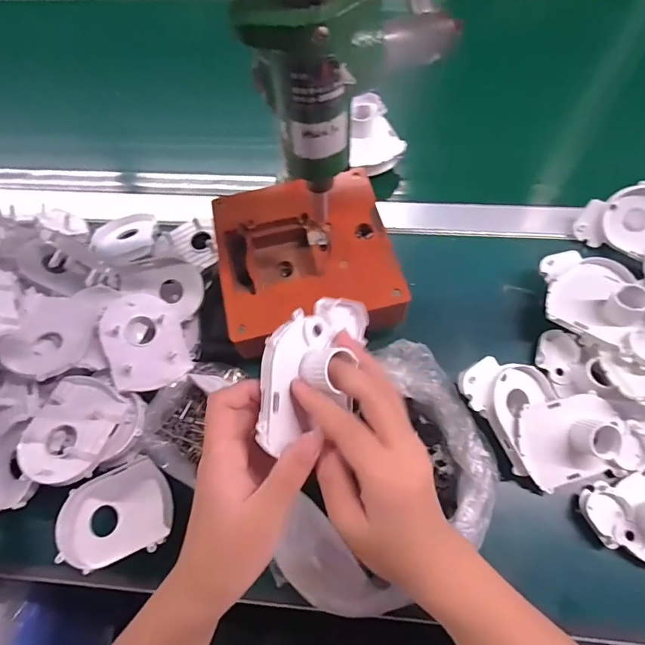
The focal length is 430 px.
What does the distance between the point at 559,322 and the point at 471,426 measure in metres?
0.12

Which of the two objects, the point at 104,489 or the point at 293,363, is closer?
the point at 293,363

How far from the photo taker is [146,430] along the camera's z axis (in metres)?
0.36

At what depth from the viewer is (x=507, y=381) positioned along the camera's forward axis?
0.35 meters

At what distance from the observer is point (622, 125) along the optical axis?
76.8 cm

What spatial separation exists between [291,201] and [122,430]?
10.05 inches

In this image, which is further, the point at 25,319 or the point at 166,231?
the point at 166,231

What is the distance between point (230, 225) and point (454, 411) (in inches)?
10.12

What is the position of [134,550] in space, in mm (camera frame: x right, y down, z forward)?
(-141, 172, 324)

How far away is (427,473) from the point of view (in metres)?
0.24

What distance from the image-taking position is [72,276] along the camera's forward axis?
16.94 inches

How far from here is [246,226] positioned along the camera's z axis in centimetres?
39.2

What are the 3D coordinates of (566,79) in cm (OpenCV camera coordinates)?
(41.2, -41.1, 72.7)

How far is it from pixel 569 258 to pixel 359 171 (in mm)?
213

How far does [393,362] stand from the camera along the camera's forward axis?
1.201 ft

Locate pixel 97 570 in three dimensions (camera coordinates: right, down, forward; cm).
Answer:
(-17.0, 18.7, 32.4)

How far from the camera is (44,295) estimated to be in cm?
39.2

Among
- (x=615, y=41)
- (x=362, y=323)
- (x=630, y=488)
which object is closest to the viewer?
(x=362, y=323)

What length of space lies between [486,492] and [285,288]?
23.0 centimetres

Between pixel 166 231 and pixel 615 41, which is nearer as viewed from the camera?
pixel 166 231

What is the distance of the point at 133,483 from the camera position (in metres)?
0.35

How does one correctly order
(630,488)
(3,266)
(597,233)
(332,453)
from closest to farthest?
(332,453) < (630,488) < (3,266) < (597,233)

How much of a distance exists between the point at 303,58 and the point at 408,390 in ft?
0.85
